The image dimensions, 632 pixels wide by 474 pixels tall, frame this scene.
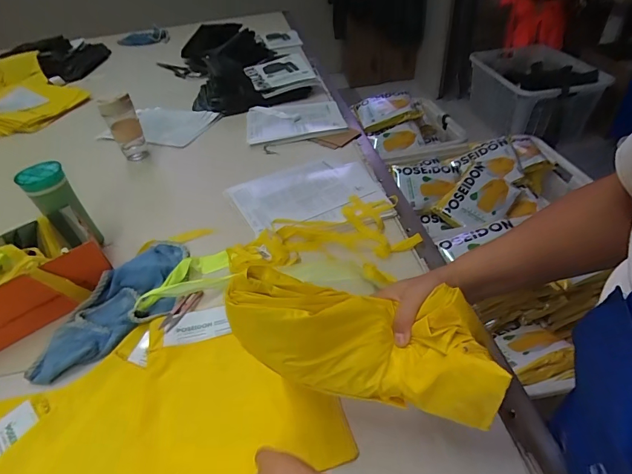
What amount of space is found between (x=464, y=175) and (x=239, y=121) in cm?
109.3

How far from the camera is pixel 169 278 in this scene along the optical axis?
70.0 centimetres

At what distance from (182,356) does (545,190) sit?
1.897 metres

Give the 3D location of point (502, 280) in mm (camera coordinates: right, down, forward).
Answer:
(211, 49, 428)

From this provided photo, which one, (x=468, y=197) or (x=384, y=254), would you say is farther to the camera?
(x=468, y=197)

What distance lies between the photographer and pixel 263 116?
127.8 cm

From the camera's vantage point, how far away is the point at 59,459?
46.7cm

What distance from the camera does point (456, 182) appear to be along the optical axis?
178.1cm

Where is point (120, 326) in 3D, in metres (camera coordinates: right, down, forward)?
(-0.315, 0.144, 0.611)

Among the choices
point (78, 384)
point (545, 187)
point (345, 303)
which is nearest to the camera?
point (345, 303)

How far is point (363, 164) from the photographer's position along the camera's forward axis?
1011 mm

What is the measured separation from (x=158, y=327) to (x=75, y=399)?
0.143m

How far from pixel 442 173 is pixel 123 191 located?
1.409m

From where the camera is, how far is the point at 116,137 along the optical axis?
1.042 m

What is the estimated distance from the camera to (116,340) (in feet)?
1.987

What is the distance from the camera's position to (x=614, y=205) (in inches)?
15.52

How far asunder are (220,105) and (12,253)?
0.800 m

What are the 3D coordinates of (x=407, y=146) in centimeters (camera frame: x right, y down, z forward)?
(54.6, -53.7, 224.6)

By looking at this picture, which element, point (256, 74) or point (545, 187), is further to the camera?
point (545, 187)

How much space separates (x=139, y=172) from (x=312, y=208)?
0.565m

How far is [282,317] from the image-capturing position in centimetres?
35.1

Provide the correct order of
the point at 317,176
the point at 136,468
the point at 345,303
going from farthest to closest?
the point at 317,176 > the point at 136,468 > the point at 345,303

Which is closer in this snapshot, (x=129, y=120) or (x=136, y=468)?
(x=136, y=468)
